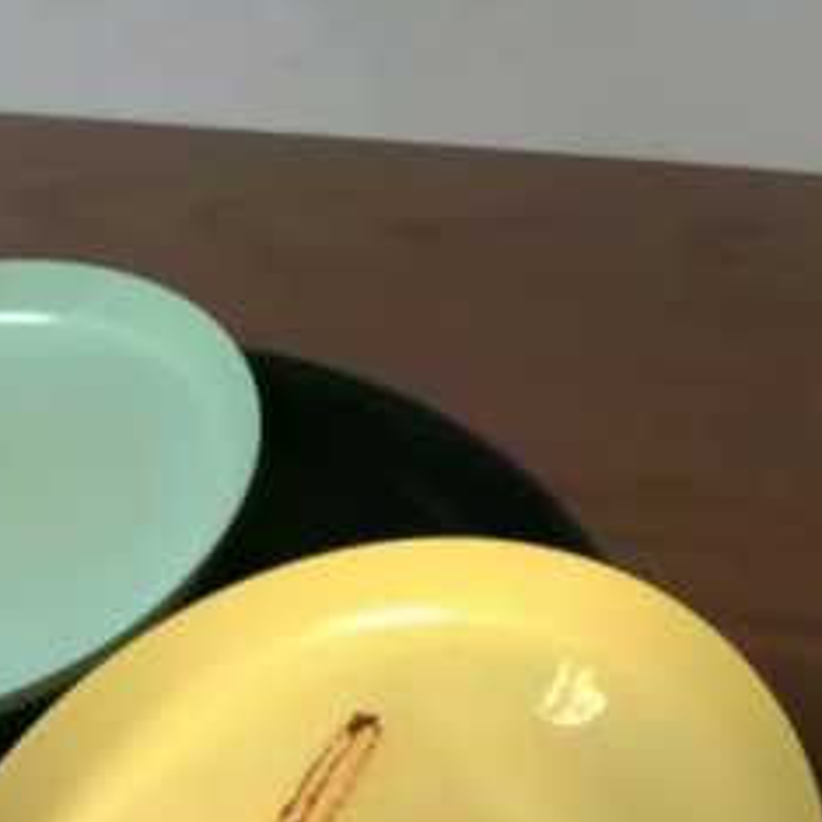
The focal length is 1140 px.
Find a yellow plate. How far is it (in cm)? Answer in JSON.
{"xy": [526, 771], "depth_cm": 25.7}
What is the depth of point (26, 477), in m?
0.346
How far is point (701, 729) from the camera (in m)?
0.248
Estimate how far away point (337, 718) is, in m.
0.271
